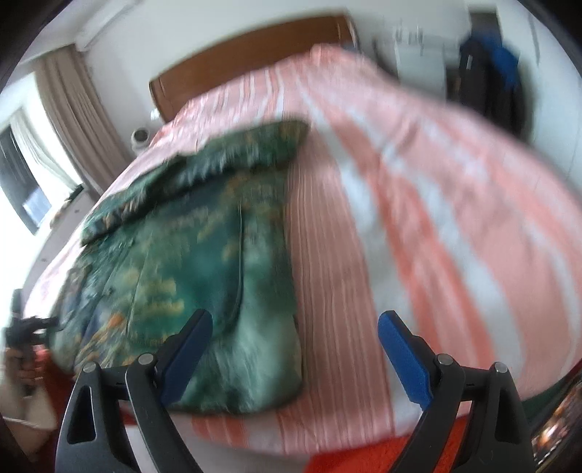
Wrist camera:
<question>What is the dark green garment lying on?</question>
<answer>A bed with a striped cover</answer>
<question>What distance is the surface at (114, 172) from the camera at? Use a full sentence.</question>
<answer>The distance between the lens and the surface at (114, 172) is 158.9 centimeters.</answer>
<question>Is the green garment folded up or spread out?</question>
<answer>It is mostly spread out flat.</answer>
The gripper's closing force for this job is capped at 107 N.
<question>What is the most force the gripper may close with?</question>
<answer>The gripper may close with at most 107 N.</answer>
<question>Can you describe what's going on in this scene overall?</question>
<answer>A robot gripper with two black fingers is held over a bed in what looks like a bedroom. A piece of dark green clothing lies on the striped bedding, and there are curtains at the left and dark clothing hanging in the background at the right.</answer>
